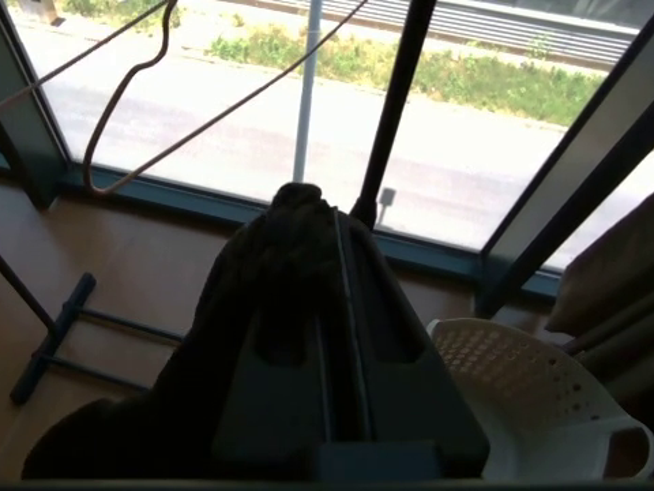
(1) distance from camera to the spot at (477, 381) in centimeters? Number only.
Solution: 65
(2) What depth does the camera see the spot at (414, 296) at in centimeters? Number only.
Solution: 75
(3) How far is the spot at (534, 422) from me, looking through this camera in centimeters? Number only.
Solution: 62
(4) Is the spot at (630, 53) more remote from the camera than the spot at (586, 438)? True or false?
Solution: False.
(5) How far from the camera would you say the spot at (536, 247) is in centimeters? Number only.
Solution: 58
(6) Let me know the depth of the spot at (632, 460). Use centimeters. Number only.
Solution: 55
